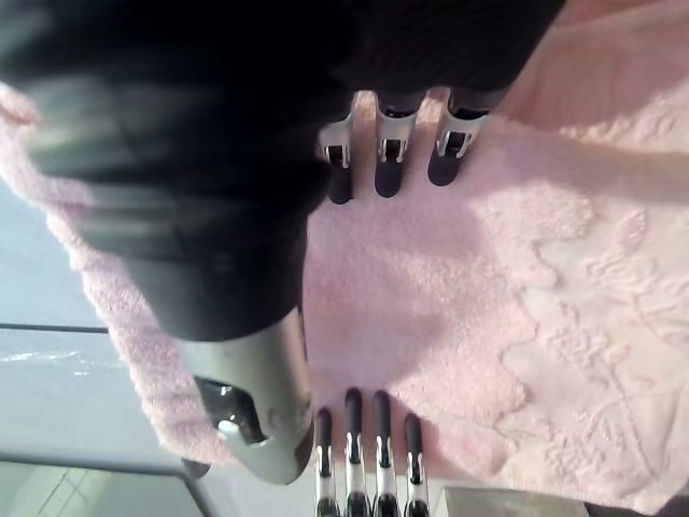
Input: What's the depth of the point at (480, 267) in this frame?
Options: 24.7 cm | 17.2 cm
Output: 17.2 cm
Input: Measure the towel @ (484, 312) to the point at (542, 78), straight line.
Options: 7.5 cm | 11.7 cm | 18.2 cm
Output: 11.7 cm
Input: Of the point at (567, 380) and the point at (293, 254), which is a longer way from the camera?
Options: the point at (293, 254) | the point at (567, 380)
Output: the point at (567, 380)
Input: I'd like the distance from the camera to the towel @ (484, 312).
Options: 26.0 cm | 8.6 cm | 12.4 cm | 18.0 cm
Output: 18.0 cm
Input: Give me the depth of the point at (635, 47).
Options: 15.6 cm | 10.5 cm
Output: 15.6 cm
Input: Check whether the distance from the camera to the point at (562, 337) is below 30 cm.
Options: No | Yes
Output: Yes
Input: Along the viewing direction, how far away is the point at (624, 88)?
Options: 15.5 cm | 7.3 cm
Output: 15.5 cm
